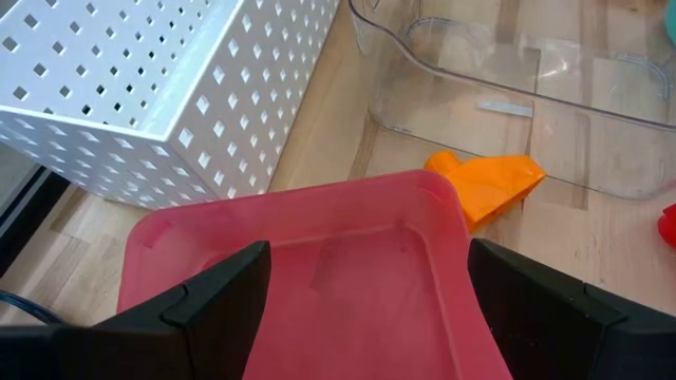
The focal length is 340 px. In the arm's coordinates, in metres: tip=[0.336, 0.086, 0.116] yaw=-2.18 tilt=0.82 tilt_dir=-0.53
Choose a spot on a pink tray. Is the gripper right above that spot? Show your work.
Pink tray: at (296, 253)
Going straight down, the gripper lands at: (374, 310)
Gap right in the picture ≈ -0.055 m
Gap up in the picture ≈ 0.040 m
Picture right, in the arm's axes = (cos(yaw), sin(yaw)) = (cos(-2.18), sin(-2.18)) = (-0.572, -0.820)
Picture up, in the arm's axes = (-sin(yaw), cos(yaw)) = (0.820, -0.572)
Move = gap right × picture right + gap up × picture up = -0.055 × (-0.572, -0.820) + 0.040 × (0.820, -0.572) = (0.064, 0.022) m
Goal = tip + move = (0.336, 0.086) + (0.064, 0.022) = (0.400, 0.108) m
Distance to move = √(0.064² + 0.022²) = 0.068 m
Lined up (within 0.02 m)? 0.068 ≥ 0.02, so no
